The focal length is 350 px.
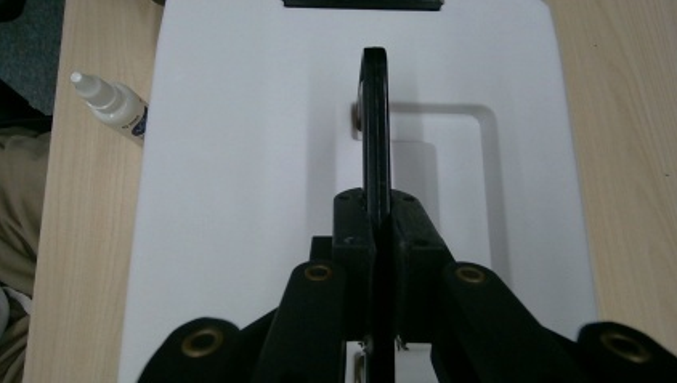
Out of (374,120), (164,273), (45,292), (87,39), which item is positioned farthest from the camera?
(87,39)

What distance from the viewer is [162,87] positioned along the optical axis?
0.155 meters

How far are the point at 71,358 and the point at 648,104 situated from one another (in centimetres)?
52.1

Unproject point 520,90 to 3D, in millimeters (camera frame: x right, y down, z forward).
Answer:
(83, -46, 159)

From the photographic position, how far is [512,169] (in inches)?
5.96

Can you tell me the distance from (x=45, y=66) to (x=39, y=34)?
105 millimetres

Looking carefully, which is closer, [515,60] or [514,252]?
[514,252]

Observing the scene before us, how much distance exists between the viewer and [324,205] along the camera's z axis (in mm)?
141

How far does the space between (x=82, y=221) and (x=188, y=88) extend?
192mm

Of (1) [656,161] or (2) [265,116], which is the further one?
(1) [656,161]

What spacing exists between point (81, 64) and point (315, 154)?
276 millimetres

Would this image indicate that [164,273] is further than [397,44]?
No

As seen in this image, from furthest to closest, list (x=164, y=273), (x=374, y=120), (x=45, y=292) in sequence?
1. (x=45, y=292)
2. (x=164, y=273)
3. (x=374, y=120)

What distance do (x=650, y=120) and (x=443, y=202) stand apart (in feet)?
0.967

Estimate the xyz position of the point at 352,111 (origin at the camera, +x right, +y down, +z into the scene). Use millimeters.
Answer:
(6, -36, 155)

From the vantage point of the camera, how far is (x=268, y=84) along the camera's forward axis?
15.8 cm

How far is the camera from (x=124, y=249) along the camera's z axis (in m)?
0.270

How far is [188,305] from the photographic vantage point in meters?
0.125

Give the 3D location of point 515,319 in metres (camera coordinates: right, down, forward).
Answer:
(0.030, 0.022, 0.058)

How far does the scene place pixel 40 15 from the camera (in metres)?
1.027

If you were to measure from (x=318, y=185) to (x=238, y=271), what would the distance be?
46mm

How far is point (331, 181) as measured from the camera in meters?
0.145

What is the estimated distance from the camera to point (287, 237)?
13.6 cm
